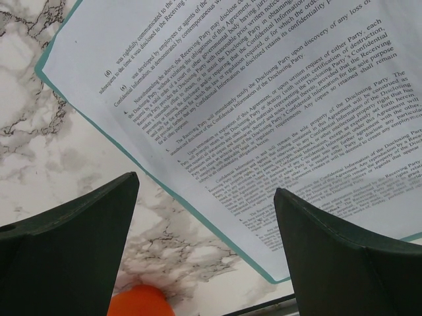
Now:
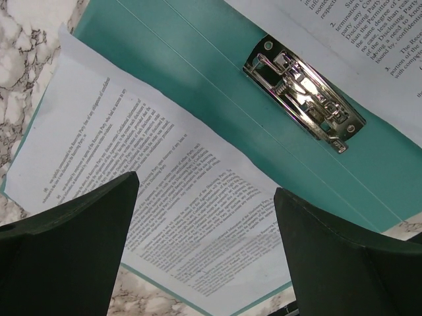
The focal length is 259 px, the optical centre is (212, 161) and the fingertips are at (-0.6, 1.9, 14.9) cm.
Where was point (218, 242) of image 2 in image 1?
[322, 182]
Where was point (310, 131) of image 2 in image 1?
out of view
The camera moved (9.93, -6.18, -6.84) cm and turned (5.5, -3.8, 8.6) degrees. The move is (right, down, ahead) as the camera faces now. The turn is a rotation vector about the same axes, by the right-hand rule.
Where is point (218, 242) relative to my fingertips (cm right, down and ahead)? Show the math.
Same point in image 1: (322, 182)
Lens distortion: small
With the camera's turn undone = (322, 182) rotated by (-5.5, 3.8, -8.6) degrees = (348, 189)
Shift in x = 348 - 218 = 130 px
Pixels from centre = 348 - 212 = 136 px
Depth = (focal length * move right - pixels from centre * move ahead) / shift = (259 * 9.93 - 136 * (-6.84)) / 130 = (2571.87 - (-930.24)) / 130 = 3502.11 / 130 = 26.9 cm
Right of the camera = (x - centre x) * depth / focal length = (218 - 212) * 26.9 / 259 = 0.6 cm
Down from the camera = (y - centre y) * depth / focal length = (242 - 161) * 26.9 / 259 = 8.4 cm
Offset = (right, down, depth) - fingertips = (0.6, 8.4, 26.9) - (-0.6, 1.9, 14.9) = (1.2, 6.5, 12.0) cm
Between the fingers? no
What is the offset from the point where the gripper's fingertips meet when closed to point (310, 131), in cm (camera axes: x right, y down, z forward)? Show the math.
Same point in image 1: out of view, so can't triangulate
Depth: about 19.1 cm
Right of the camera = (x - centre x) * depth / focal length = (310 - 212) * 19.1 / 259 = 7.2 cm
Down from the camera = (y - centre y) * depth / focal length = (131 - 161) * 19.1 / 259 = -2.2 cm
Offset = (right, down, depth) - fingertips = (7.2, -2.2, 19.1) - (-0.6, 1.9, 14.9) = (7.8, -4.1, 4.2) cm
Between the fingers? no
